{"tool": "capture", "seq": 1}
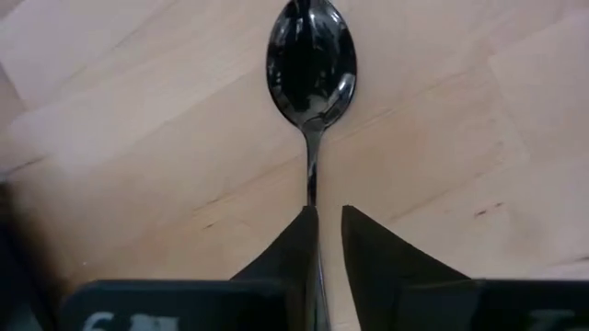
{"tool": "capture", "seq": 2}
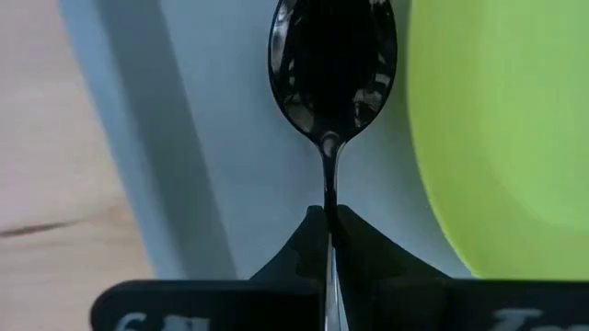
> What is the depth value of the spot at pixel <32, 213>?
It's about 103mm away.
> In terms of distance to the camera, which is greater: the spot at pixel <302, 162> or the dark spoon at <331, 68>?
The spot at pixel <302, 162>, I'd say.
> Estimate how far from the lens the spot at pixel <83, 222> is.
Depth: 108mm.
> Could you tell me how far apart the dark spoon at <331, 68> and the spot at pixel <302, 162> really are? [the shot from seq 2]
~40mm
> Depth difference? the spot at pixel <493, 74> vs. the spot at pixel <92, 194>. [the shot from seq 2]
The spot at pixel <493, 74> is 21mm farther back.
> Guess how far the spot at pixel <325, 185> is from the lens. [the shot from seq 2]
Depth: 105mm.
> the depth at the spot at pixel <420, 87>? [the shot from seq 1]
About 130mm from the camera.
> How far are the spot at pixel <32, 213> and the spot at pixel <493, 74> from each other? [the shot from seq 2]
Close to 188mm.
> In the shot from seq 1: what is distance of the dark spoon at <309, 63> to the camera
The depth is 128mm.
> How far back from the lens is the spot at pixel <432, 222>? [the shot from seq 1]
Looks like 137mm.
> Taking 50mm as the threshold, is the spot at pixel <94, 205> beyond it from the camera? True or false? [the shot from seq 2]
True
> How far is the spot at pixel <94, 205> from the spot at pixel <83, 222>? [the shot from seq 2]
I'd say 7mm.
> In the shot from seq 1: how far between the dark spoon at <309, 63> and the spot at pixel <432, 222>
Best guess: 90mm.
